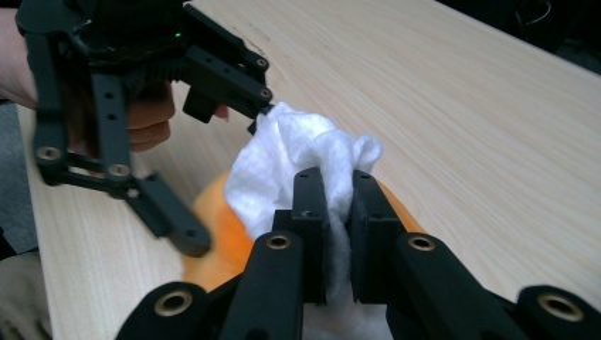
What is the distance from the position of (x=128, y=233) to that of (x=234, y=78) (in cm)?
14.3

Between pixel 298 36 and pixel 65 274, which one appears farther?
pixel 298 36

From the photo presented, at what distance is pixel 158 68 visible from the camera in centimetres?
15.4

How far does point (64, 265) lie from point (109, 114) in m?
0.14

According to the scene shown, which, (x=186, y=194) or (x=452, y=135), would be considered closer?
(x=186, y=194)

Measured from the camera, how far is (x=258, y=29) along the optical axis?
42.9 centimetres

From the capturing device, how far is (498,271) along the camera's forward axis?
0.701ft

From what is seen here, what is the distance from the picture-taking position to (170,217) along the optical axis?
0.400ft

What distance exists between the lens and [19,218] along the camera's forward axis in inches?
38.67

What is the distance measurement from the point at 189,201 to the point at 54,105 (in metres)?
0.14

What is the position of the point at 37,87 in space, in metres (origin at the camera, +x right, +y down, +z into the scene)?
(-0.101, -0.032, 0.118)

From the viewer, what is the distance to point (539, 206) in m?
0.25

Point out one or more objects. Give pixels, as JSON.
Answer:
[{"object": "white wipe", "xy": [298, 160]}]

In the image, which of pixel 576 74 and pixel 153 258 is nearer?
pixel 153 258

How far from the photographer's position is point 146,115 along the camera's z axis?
17.6cm

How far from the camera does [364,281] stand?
0.07 metres

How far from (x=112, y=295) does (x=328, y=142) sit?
0.18 m

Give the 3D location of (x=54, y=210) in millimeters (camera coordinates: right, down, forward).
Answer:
(-187, 31, 233)
